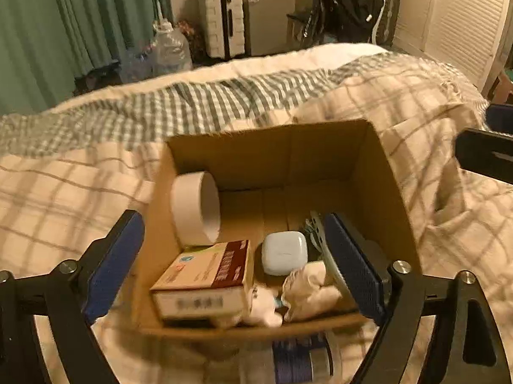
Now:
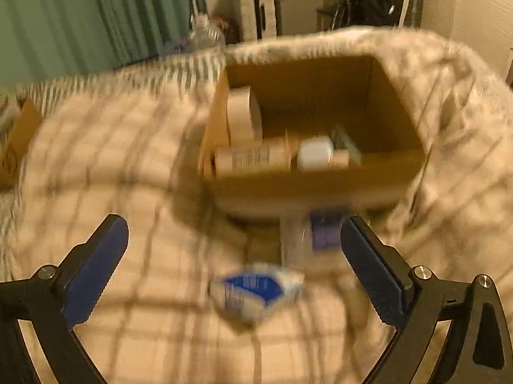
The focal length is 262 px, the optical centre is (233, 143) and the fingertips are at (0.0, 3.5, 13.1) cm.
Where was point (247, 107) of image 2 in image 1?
[197, 203]
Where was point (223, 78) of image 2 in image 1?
[167, 155]
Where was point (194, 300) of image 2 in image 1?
out of view
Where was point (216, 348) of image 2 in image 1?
out of view
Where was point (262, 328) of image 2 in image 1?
out of view
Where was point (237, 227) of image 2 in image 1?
[191, 350]
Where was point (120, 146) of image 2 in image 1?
[54, 240]
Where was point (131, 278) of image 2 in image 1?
out of view
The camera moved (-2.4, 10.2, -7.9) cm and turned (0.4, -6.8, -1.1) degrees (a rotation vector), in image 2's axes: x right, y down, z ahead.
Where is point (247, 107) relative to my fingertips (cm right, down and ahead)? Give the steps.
Match in image 1: (197, 203)
Lens distortion: small
Without the rotation = (197, 203) rotated by (-0.4, 6.8, 1.1) degrees = (227, 204)
Disparity in y = 204 − 107 = 97 px
Pixels from centre = 204 − 143 = 61 px
Depth = (focal length × move down − pixels from centre × move ahead) ÷ disparity = (262 × 10.2 − 61 × (-7.9)) ÷ 97 = (2672.4 − (-481.9)) ÷ 97 = 3154.3 ÷ 97 = 32.5 cm
Right of the camera = (x − centre x) × depth ÷ focal length = (247 − 233) × 32.5 ÷ 262 = 1.7 cm
Down from the camera = (y − centre y) × depth ÷ focal length = (107 − 143) × 32.5 ÷ 262 = -4.5 cm
From the fingertips = (right, down, depth) − fingertips = (1.7, -4.5, 32.5) − (0.0, 3.5, 13.1) = (1.7, -8.0, 19.4) cm
Is that point where the fingertips would close? no
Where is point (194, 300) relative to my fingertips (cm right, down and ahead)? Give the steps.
Match in image 1: out of view, so can't triangulate
Depth by eye ≈ 17.8 cm
Right of the camera ≈ -3.1 cm
Down from the camera ≈ 12.4 cm
From the fingertips = (right, down, depth) − fingertips = (-3.1, 12.4, 17.8) − (0.0, 3.5, 13.1) = (-3.1, 8.9, 4.7) cm
Is that point where the fingertips would close? no
